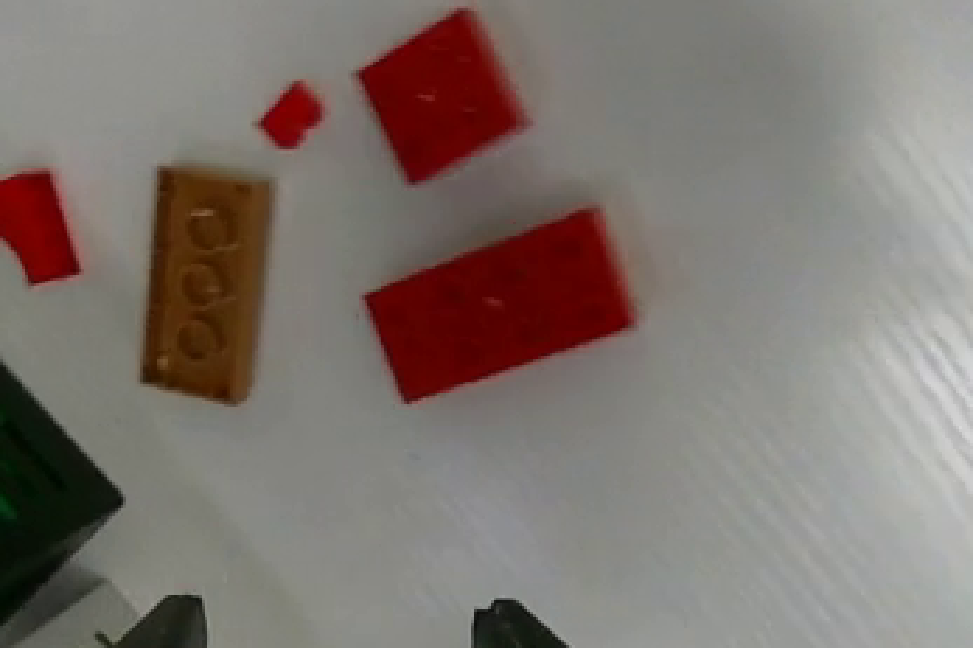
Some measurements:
Which arrow key, left or right, moves a cursor on this image from the long red brick at (497, 298) toward the orange-brown brick at (208, 284)?
1: left
2: right
1: left

If the orange-brown brick at (208, 284) is towed to the right on screen, is it being pulled toward the long red brick at (497, 298)?
1: no
2: yes
2: yes

If the photo were rotated 90 degrees clockwise, which would be further right: the long red brick at (497, 298) or the red square at (441, 93)?
1: the red square
2: the long red brick
1: the red square

